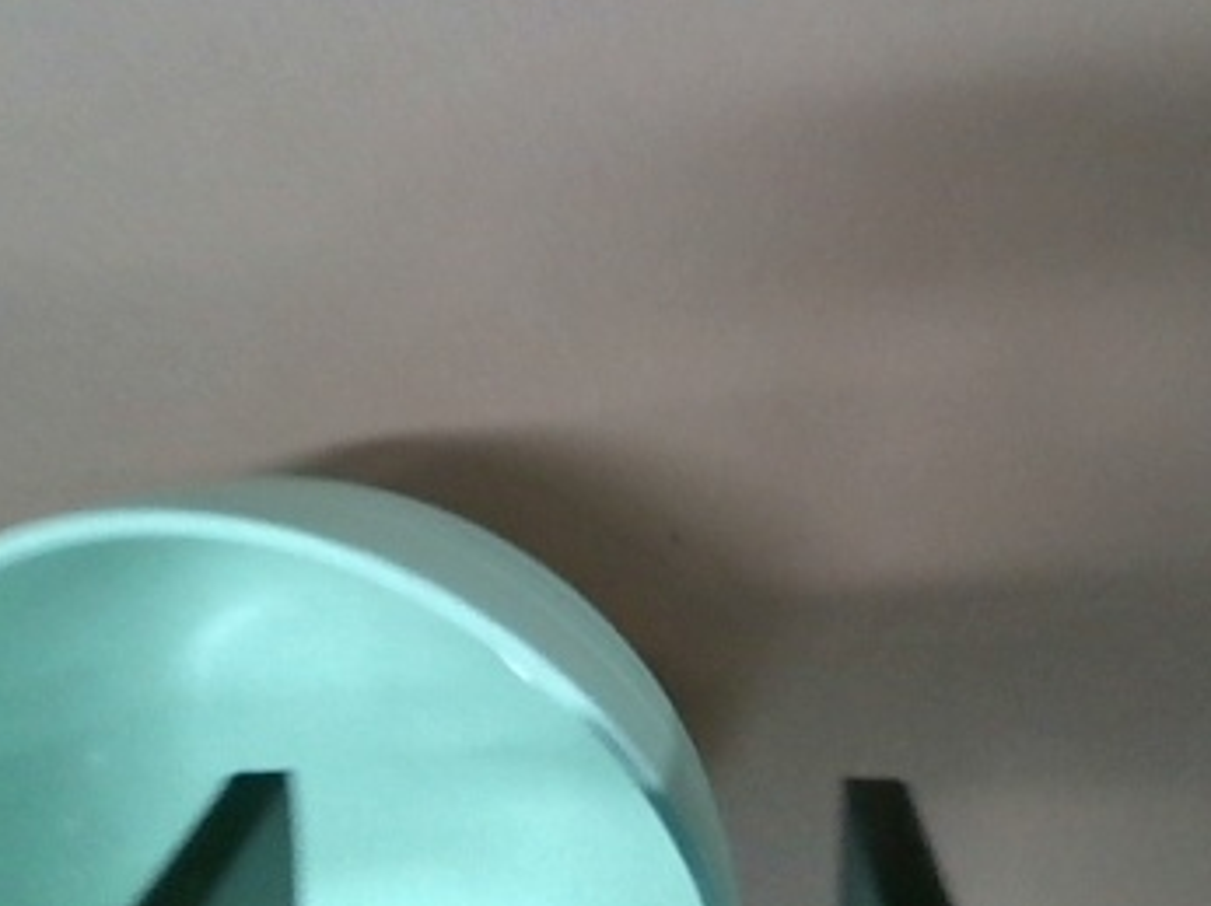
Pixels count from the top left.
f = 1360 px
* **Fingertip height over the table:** 0.055m
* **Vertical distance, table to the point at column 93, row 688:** 0.027m
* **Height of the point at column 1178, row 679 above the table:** 0.000m
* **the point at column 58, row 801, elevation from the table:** 0.034m
